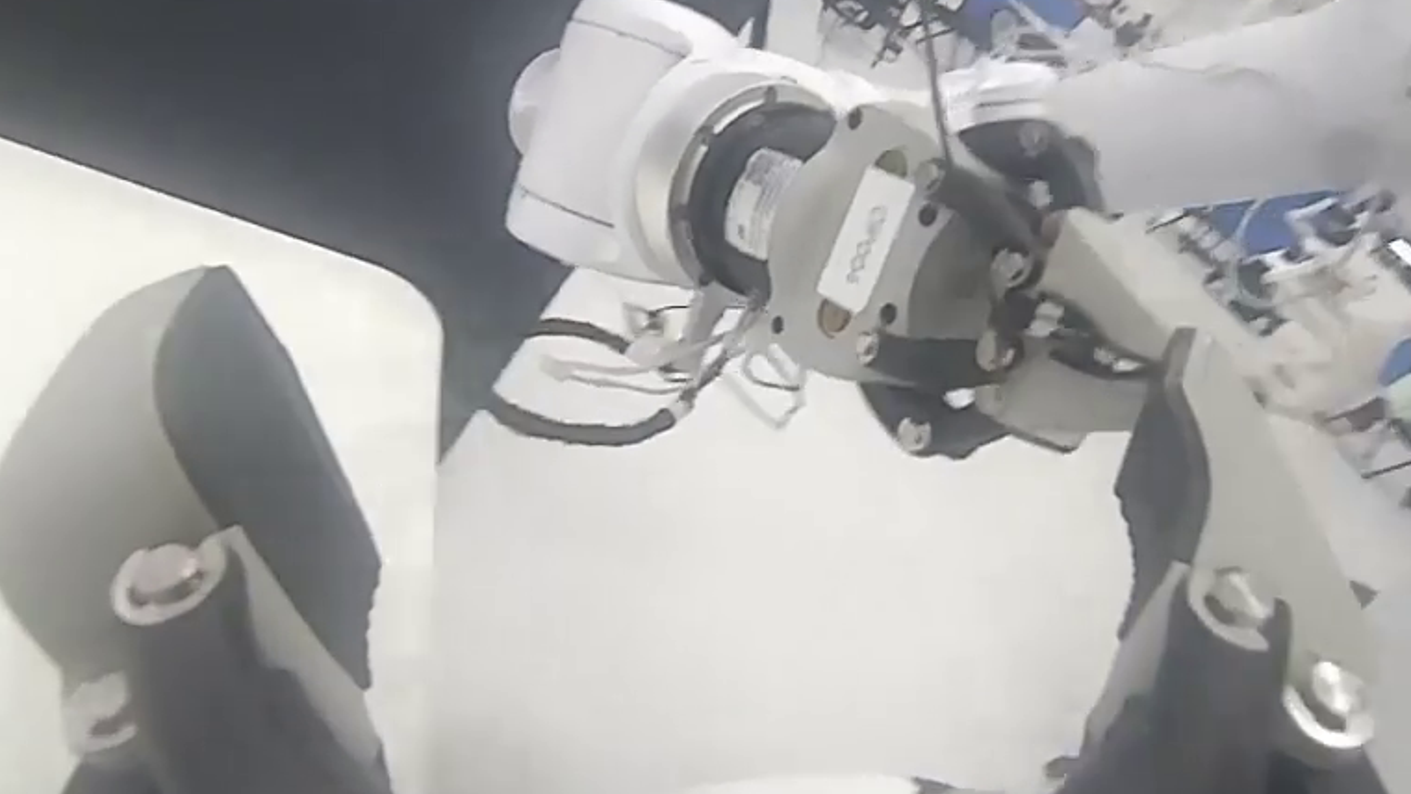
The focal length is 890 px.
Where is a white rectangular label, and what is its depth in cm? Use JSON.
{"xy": [879, 206], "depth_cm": 22.6}
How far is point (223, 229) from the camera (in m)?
0.549
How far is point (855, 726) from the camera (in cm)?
158.1
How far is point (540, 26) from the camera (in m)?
0.811
